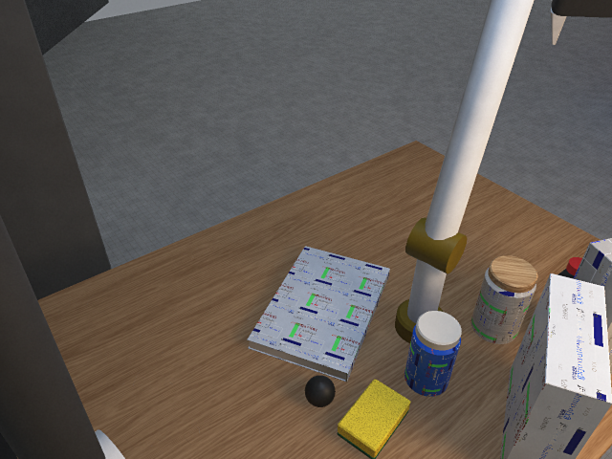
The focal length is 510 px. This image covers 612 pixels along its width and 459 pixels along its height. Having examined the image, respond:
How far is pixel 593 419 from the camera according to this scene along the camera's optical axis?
1.711 feet

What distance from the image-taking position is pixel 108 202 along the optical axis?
2314 millimetres

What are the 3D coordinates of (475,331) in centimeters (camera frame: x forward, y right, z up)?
(81.4, 26.9, -16.2)

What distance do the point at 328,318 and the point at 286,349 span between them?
0.292 ft

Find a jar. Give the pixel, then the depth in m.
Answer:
(432,353), 0.669 m

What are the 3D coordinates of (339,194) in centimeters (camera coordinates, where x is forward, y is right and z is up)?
(112.2, 7.4, 7.6)

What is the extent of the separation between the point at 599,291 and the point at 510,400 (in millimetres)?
193

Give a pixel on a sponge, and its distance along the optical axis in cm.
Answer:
[373, 419], 67.6 cm

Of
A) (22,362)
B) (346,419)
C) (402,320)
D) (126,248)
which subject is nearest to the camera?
(22,362)

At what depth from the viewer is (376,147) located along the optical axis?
8.851 feet

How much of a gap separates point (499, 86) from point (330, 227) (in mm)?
503

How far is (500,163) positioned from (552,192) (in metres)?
0.31

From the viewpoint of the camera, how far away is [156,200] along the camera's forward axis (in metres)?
2.33

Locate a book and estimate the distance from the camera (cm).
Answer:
(321, 313), 82.7 cm

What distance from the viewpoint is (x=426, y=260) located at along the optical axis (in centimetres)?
70.7

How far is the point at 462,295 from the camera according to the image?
2.914 ft

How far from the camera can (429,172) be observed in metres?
1.19

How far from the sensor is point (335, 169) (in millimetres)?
2530

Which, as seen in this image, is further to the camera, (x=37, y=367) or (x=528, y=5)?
(x=528, y=5)

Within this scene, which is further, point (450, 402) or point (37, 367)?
point (450, 402)

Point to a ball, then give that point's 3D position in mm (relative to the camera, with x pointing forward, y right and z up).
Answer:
(319, 391), at (694, 19, -219)
